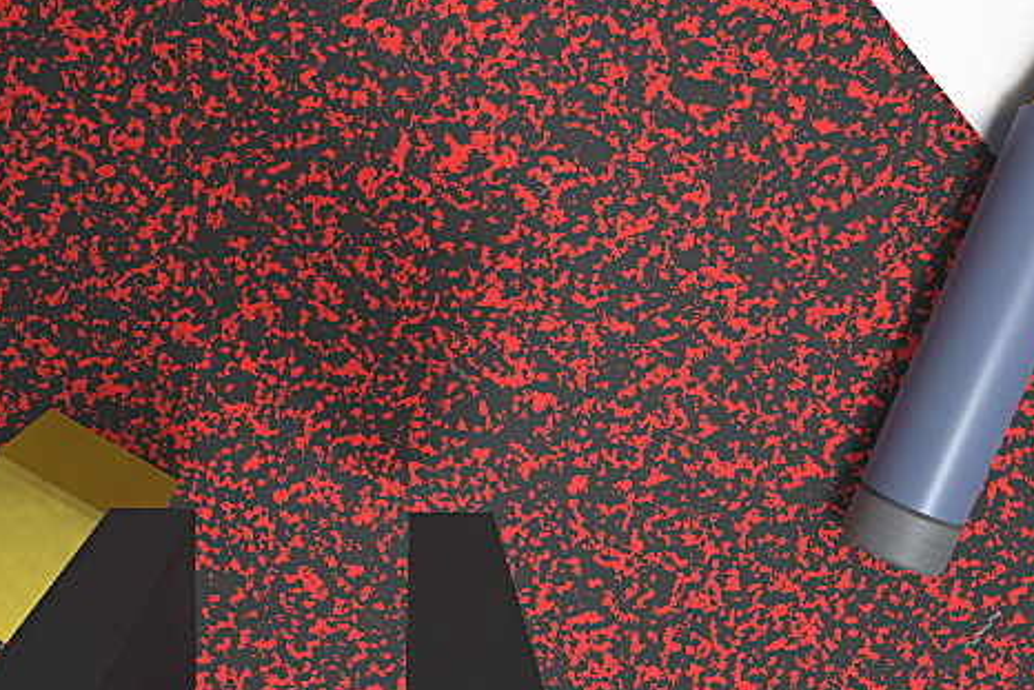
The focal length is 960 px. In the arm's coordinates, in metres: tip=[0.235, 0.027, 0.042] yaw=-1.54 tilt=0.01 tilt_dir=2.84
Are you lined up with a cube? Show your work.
Cube: pixel (34, 520)
Where the gripper would land: (330, 452)
Error right in the image ≈ -0.044 m
Error up in the image ≈ -0.003 m
Image right, in the arm's axes = (cos(yaw), sin(yaw)) = (cos(-1.54), sin(-1.54)) = (0.031, -1.000)
Image up, in the arm's axes = (-sin(yaw), cos(yaw)) = (1.000, 0.031)
Move = error right · image right + error up · image up = -0.044 · (0.031, -1.000) + (-0.003) · (1.000, 0.031) = (-0.004, 0.044) m
New position = tip + move = (0.235, 0.027) + (-0.004, 0.044) = (0.231, 0.071) m
Length of the move = √((-0.004)² + 0.044²) = 0.044 m
Lined up (within 0.02 m)? 0.044 ≥ 0.02, so no
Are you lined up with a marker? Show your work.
Marker: pixel (981, 333)
Where the gripper would land: (330, 452)
Error right in the image ≈ 0.105 m
Error up in the image ≈ 0.026 m
Image right, in the arm's axes = (cos(yaw), sin(yaw)) = (cos(-1.54), sin(-1.54)) = (0.031, -1.000)
Image up, in the arm's axes = (-sin(yaw), cos(yaw)) = (1.000, 0.031)
Move = error right · image right + error up · image up = 0.105 · (0.031, -1.000) + 0.026 · (1.000, 0.031) = (0.029, -0.104) m
New position = tip + move = (0.235, 0.027) + (0.029, -0.104) = (0.264, -0.077) m
Length of the move = √(0.029² + (-0.104)²) = 0.108 m
Lined up (within 0.02 m)? 0.108 ≥ 0.02, so no
